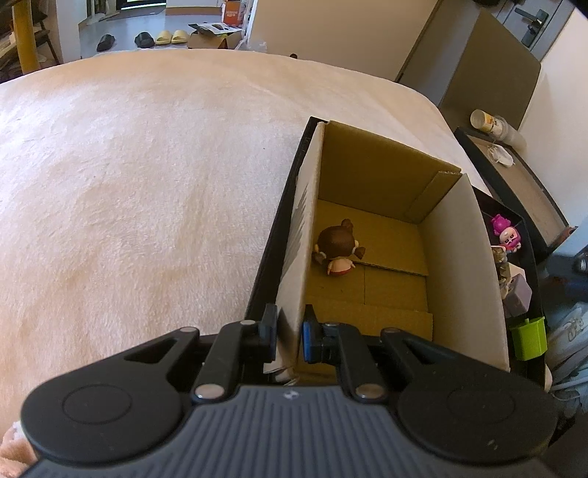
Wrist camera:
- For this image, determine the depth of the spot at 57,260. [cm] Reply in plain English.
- The camera sees the spot at 57,260 at a depth of 18.3 cm.
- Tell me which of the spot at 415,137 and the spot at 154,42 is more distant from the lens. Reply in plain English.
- Of the spot at 415,137 and the spot at 154,42, the one with the larger depth is the spot at 154,42.
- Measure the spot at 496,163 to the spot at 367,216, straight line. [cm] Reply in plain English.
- The actual distance between the spot at 496,163 and the spot at 367,216 is close to 58.4 cm.
